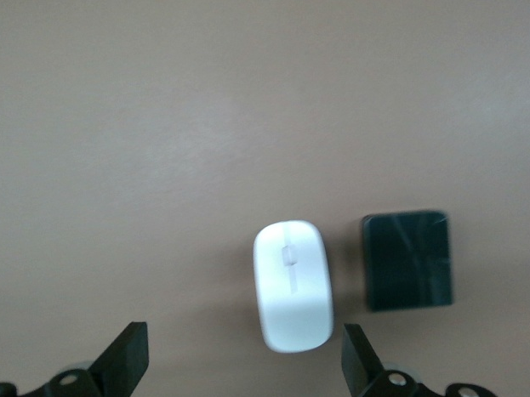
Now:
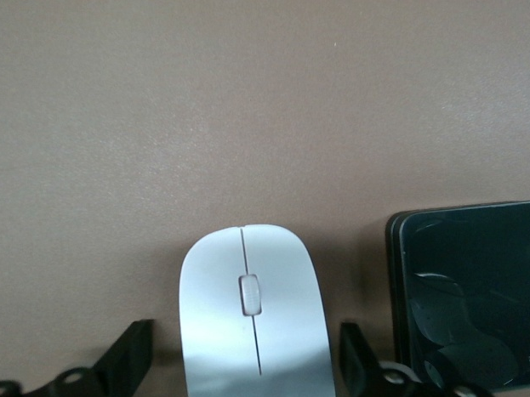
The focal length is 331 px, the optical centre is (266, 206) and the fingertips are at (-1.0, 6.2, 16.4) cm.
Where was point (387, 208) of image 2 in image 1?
[361, 212]
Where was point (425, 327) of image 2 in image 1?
[380, 285]
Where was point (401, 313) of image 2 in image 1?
[368, 276]
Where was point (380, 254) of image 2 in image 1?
[357, 240]
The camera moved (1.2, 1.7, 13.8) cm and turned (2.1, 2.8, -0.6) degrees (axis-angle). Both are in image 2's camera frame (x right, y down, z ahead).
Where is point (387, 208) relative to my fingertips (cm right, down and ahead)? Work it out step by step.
In image 1: (361, 212)
Lens distortion: small
Without the rotation = (361, 212) rotated by (-2.1, -2.8, 0.6) degrees = (344, 225)
Parallax in x = 344 - 387 = -43 px
Pixels from centre = 344 - 266 = 78 px
Depth = (focal length · move right - pixels from centre · move ahead) / parallax = (331 · 1.2 - 78 · 13.8) / (-43) = (397.2 - 1076.4) / (-43) = -679.2 / (-43) = 15.8 cm
Right of the camera = (x - centre x) · depth / focal length = (387 - 266) · 15.8 / 331 = 5.8 cm
Down from the camera = (y - centre y) · depth / focal length = (208 - 206) · 15.8 / 331 = 0.1 cm
Offset = (right, down, depth) - fingertips = (5.8, 0.1, 15.8) - (-1.0, 6.2, 16.4) = (6.8, -6.1, -0.6) cm
Between the fingers? no
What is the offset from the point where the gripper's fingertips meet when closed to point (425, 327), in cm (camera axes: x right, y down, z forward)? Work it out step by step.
In image 1: (380, 285)
Lens distortion: small
Without the rotation = (380, 285) rotated by (-2.1, -2.8, 0.6) degrees = (362, 298)
Parallax in x = 362 - 425 = -63 px
Pixels from centre = 362 - 266 = 96 px
Depth = (focal length · move right - pixels from centre · move ahead) / parallax = (331 · 1.2 - 96 · 13.8) / (-63) = (397.2 - 1324.8) / (-63) = -927.6 / (-63) = 14.7 cm
Right of the camera = (x - centre x) · depth / focal length = (425 - 266) · 14.7 / 331 = 7.1 cm
Down from the camera = (y - centre y) · depth / focal length = (327 - 206) · 14.7 / 331 = 5.4 cm
Offset = (right, down, depth) - fingertips = (7.1, 5.4, 14.7) - (-1.0, 6.2, 16.4) = (8.1, -0.8, -1.7) cm
Between the fingers? no
